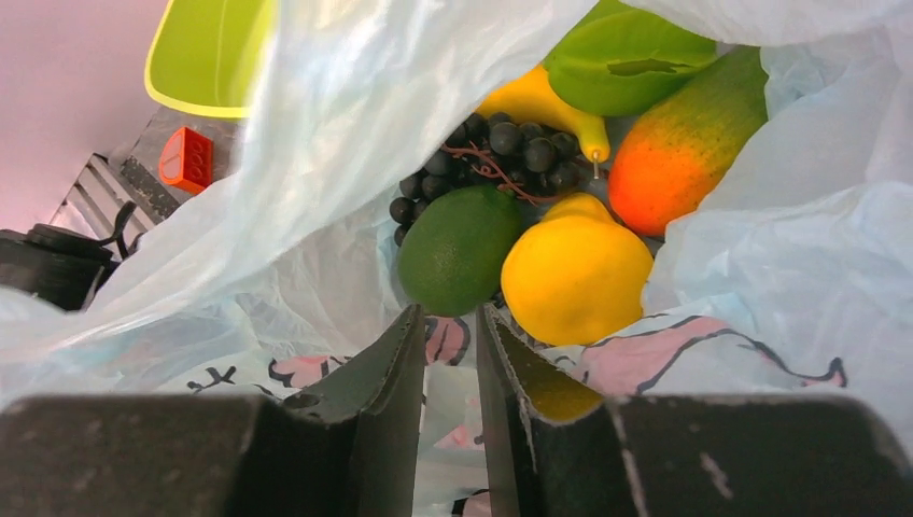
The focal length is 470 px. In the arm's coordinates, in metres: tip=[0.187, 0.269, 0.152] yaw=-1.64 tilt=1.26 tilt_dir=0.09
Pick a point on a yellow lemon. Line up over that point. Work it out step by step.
Yellow lemon: pixel (578, 264)
Where the gripper would land: (538, 352)
Offset right in the picture ≈ 0.026 m
Offset up in the picture ≈ 0.038 m
Picture right, in the arm's axes = (cos(yaw), sin(yaw)) = (cos(-1.64), sin(-1.64)) = (-0.069, -0.998)
Picture up, in the arm's axes = (-sin(yaw), cos(yaw)) = (0.998, -0.069)
Move = offset right × picture right + offset up × picture up = 0.026 × (-0.069, -0.998) + 0.038 × (0.998, -0.069) = (0.036, -0.029) m
Target = tip + move = (0.187, 0.269) + (0.036, -0.029) = (0.223, 0.240) m
Length of the move = √(0.036² + (-0.029)²) = 0.046 m
Lined up before moving (within 0.02 m)? 0.046 ≥ 0.02, so no
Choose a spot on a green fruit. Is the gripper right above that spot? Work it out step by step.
Green fruit: pixel (464, 234)
Where the gripper would land: (538, 352)
Offset right in the picture ≈ -0.032 m
Offset up in the picture ≈ 0.063 m
Picture right, in the arm's axes = (cos(yaw), sin(yaw)) = (cos(-1.64), sin(-1.64)) = (-0.069, -0.998)
Picture up, in the arm's axes = (-sin(yaw), cos(yaw)) = (0.998, -0.069)
Move = offset right × picture right + offset up × picture up = -0.032 × (-0.069, -0.998) + 0.063 × (0.998, -0.069) = (0.065, 0.028) m
Target = tip + move = (0.187, 0.269) + (0.065, 0.028) = (0.252, 0.297) m
Length of the move = √(0.065² + 0.028²) = 0.071 m
Lined up (within 0.02 m)? 0.071 ≥ 0.02, so no
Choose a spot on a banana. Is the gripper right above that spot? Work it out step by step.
Banana: pixel (528, 99)
Where the gripper would land: (538, 352)
Offset right in the picture ≈ 0.003 m
Offset up in the picture ≈ 0.150 m
Picture right, in the arm's axes = (cos(yaw), sin(yaw)) = (cos(-1.64), sin(-1.64)) = (-0.069, -0.998)
Picture up, in the arm's axes = (-sin(yaw), cos(yaw)) = (0.998, -0.069)
Move = offset right × picture right + offset up × picture up = 0.003 × (-0.069, -0.998) + 0.150 × (0.998, -0.069) = (0.149, -0.013) m
Target = tip + move = (0.187, 0.269) + (0.149, -0.013) = (0.336, 0.256) m
Length of the move = √(0.149² + (-0.013)²) = 0.150 m
Lined up (within 0.02 m)? 0.150 ≥ 0.02, so no
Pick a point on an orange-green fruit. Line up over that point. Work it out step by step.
Orange-green fruit: pixel (683, 144)
Where the gripper would land: (538, 352)
Offset right in the picture ≈ 0.079 m
Offset up in the picture ≈ 0.091 m
Picture right, in the arm's axes = (cos(yaw), sin(yaw)) = (cos(-1.64), sin(-1.64)) = (-0.069, -0.998)
Picture up, in the arm's axes = (-sin(yaw), cos(yaw)) = (0.998, -0.069)
Move = offset right × picture right + offset up × picture up = 0.079 × (-0.069, -0.998) + 0.091 × (0.998, -0.069) = (0.085, -0.085) m
Target = tip + move = (0.187, 0.269) + (0.085, -0.085) = (0.272, 0.184) m
Length of the move = √(0.085² + (-0.085)²) = 0.120 m
Lined up before moving (within 0.02 m)? 0.120 ≥ 0.02, so no
